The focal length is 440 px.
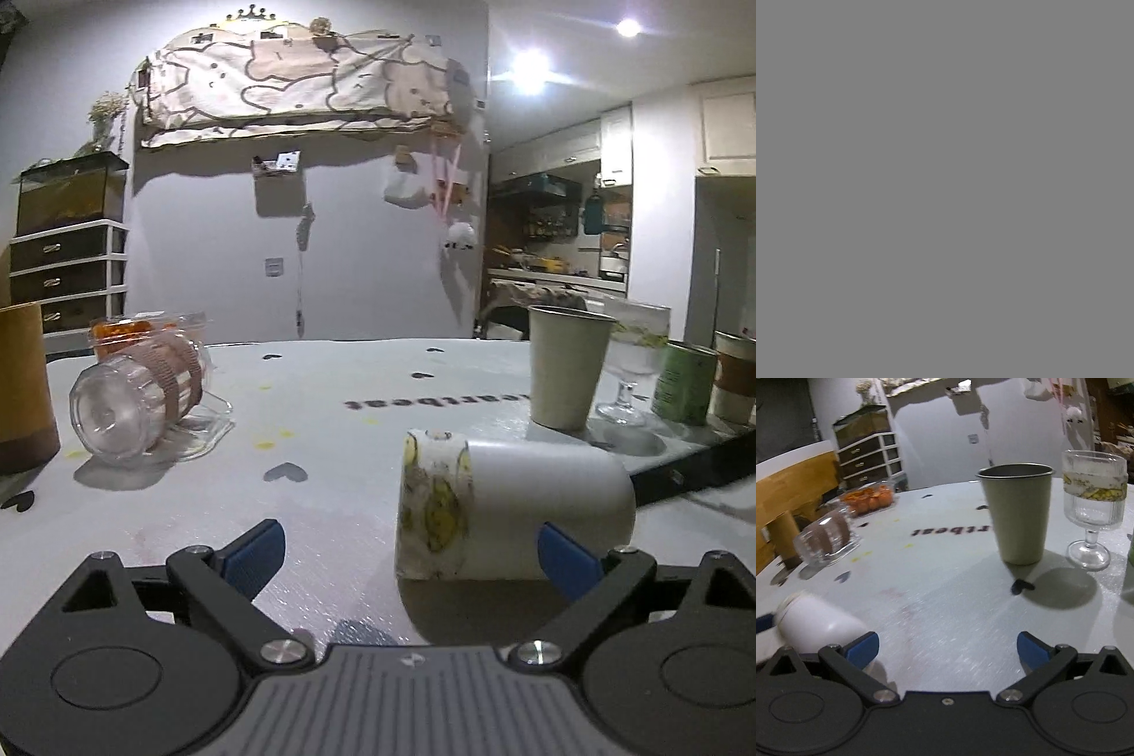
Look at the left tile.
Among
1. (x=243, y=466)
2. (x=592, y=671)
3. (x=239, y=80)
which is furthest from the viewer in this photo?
(x=239, y=80)

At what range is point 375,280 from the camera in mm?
1368

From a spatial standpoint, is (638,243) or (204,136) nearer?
(204,136)

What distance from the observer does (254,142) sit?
45.64 inches

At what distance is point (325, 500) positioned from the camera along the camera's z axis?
24.8 centimetres

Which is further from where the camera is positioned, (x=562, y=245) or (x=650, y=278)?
(x=562, y=245)

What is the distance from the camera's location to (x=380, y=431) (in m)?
0.36

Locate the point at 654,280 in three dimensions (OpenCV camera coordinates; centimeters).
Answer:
(135.4, -52.6, 182.0)

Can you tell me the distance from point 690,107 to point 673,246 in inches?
29.26

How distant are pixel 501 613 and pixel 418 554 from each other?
4.7 centimetres

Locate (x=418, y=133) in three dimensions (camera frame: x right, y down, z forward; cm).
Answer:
(11.7, -80.0, 125.1)

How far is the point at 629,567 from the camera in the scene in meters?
0.08

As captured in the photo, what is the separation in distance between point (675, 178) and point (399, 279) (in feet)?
4.94

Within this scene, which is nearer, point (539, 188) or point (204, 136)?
point (204, 136)

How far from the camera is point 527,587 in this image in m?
0.17

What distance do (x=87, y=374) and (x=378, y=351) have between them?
1.526 feet

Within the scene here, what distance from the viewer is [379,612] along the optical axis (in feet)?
0.52

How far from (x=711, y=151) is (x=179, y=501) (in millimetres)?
2206

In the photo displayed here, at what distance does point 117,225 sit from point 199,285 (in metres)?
0.33

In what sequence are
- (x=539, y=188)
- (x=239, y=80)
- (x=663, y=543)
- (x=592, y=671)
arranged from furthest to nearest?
1. (x=539, y=188)
2. (x=239, y=80)
3. (x=663, y=543)
4. (x=592, y=671)

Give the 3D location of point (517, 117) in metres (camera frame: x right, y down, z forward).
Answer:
(0.892, -1.793, 2.456)

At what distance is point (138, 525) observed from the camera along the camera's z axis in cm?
20.5

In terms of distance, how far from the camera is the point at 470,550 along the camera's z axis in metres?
0.15
